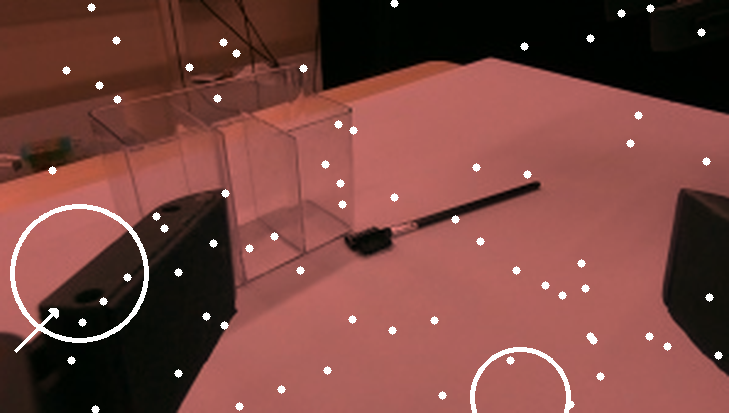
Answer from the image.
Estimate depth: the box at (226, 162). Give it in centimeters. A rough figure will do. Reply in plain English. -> Roughly 27cm from the viewpoint.
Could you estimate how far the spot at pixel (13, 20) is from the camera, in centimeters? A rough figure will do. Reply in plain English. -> It's about 142cm away.
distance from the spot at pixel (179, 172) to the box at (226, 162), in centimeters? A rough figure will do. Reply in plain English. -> Roughly 2cm in a straight line.
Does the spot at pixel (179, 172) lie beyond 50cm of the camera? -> No
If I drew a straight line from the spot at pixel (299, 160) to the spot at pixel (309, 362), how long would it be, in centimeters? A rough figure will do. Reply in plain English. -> Estimated: 11cm.
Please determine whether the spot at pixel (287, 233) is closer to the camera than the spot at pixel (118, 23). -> Yes
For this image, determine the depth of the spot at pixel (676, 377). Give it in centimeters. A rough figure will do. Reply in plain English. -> 25cm from the camera.
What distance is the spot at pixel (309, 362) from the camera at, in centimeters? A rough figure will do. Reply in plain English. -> Roughly 26cm.
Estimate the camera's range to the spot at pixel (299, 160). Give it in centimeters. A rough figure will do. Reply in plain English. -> 30cm or so.
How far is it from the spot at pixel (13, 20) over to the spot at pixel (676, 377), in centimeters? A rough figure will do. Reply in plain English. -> I'd say 167cm.
